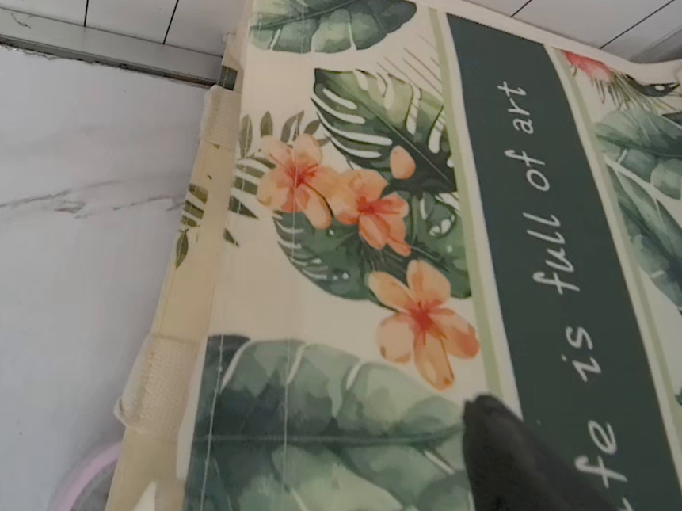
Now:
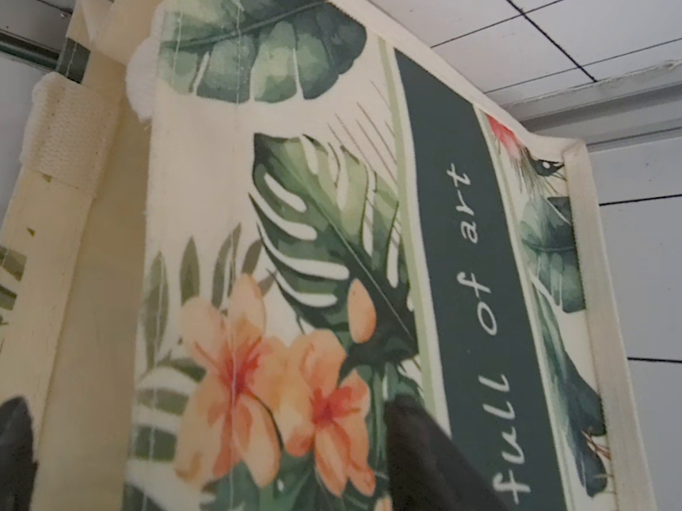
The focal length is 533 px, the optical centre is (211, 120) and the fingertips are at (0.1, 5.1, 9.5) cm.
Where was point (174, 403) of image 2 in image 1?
[256, 173]
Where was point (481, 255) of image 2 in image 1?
[536, 141]
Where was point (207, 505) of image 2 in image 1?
[278, 219]
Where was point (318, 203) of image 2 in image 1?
[367, 105]
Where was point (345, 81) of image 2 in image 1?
[394, 36]
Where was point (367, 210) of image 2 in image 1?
[412, 110]
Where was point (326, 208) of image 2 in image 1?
[374, 108]
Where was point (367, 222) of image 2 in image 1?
[412, 116]
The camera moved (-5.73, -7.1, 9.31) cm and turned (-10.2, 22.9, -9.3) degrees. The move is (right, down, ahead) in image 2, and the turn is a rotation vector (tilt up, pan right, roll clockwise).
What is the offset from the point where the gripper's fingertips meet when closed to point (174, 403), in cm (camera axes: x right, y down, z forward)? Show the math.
Same point in image 1: (256, 173)
Lens distortion: small
Corrected for the turn = (256, 173) rotated by (10.2, -22.9, 9.3) degrees = (36, 66)
Shift in y = 66 - 403 = -337 px
Pixels from centre = 66 - 120 = -54 px
Depth = (focal length × move down - pixels from centre × move ahead) / shift = (533 × (-7.1) - (-54) × 9.31) / (-337) = (-3784.3 - (-502.74)) / (-337) = -3281.56 / (-337) = 9.7 cm
Right of the camera ≈ -0.7 cm
Down from the camera ≈ 4.8 cm
Offset = (right, down, depth) - fingertips = (-0.7, 4.8, 9.7) - (0.1, 5.1, 9.5) = (-0.8, -0.3, 0.2) cm
Between the fingers? yes
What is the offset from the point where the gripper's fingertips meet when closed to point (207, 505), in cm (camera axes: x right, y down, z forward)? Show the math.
Same point in image 1: (278, 219)
Lens distortion: small
Corrected for the turn = (278, 219) rotated by (10.2, -22.9, 9.3) degrees = (52, 116)
Shift in y = 116 - 505 = -389 px
Pixels from centre = 116 - 120 = -4 px
Depth = (focal length × move down - pixels from centre × move ahead) / shift = (533 × (-7.1) - (-4) × 9.31) / (-389) = (-3784.3 - (-37.24)) / (-389) = -3747.06 / (-389) = 9.6 cm
Right of the camera ≈ 0.0 cm
Down from the camera ≈ 6.5 cm
Offset = (right, down, depth) - fingertips = (0.0, 6.5, 9.6) - (0.1, 5.1, 9.5) = (-0.1, 1.4, 0.1) cm
Between the fingers? maybe
